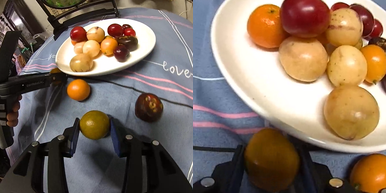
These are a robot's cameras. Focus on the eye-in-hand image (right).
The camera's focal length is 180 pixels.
The small round deep-orange citrus fruit at <271, 160> is roughly 3.6 cm across.
